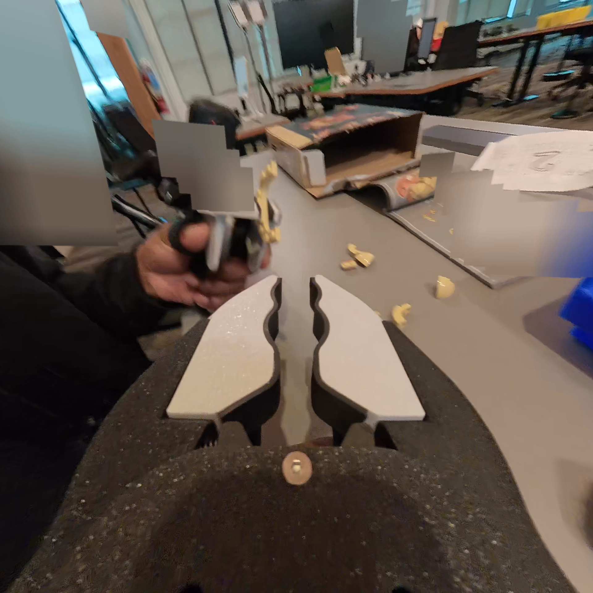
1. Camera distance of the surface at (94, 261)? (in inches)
96.2
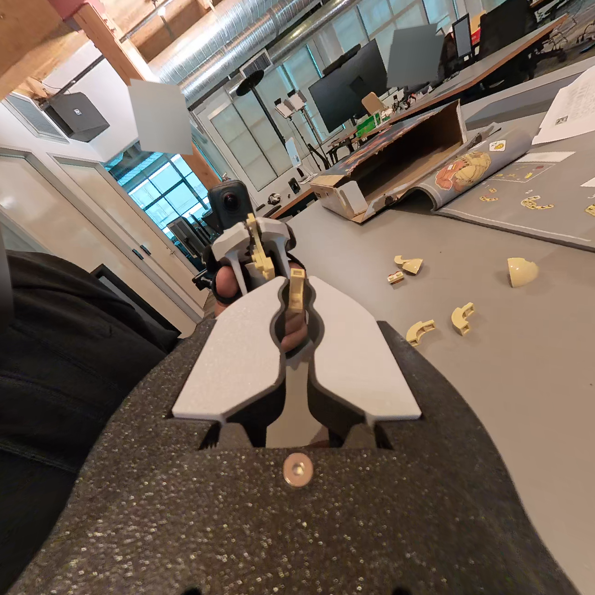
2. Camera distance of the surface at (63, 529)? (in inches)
1.8
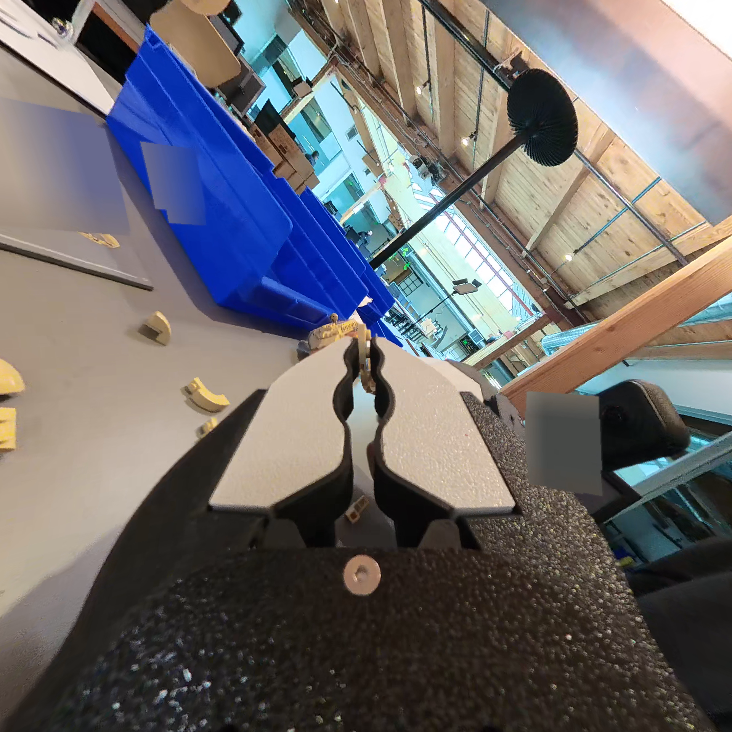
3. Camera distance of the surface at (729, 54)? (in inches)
58.5
